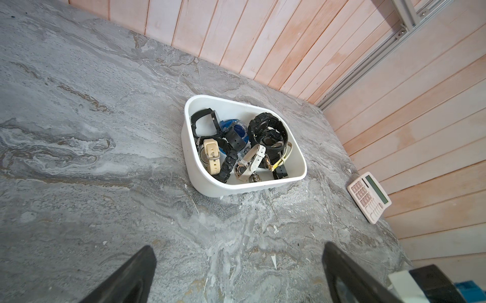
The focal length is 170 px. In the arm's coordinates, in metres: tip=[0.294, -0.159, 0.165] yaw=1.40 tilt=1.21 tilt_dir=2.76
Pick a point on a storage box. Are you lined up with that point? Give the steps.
Storage box: pixel (230, 109)
Where the gripper would land if lowered straight down: (173, 278)
Gap right in the picture ≈ 0.034 m
Gap up in the picture ≈ 0.249 m
Picture right, in the arm's axes = (cos(yaw), sin(yaw)) = (cos(1.40), sin(1.40)) = (0.170, 0.985)
Picture up, in the arm's axes = (-sin(yaw), cos(yaw)) = (-0.985, 0.170)
Move = gap right * picture right + gap up * picture up = 0.034 * (0.170, 0.985) + 0.249 * (-0.985, 0.170) = (-0.239, 0.076) m
Goal = tip + move = (0.294, -0.159) + (-0.239, 0.076) = (0.055, -0.083) m
Length of the move = sqrt((-0.239)^2 + 0.076^2) = 0.251 m
Lined up (within 0.02 m)? 0.251 >= 0.02, so no
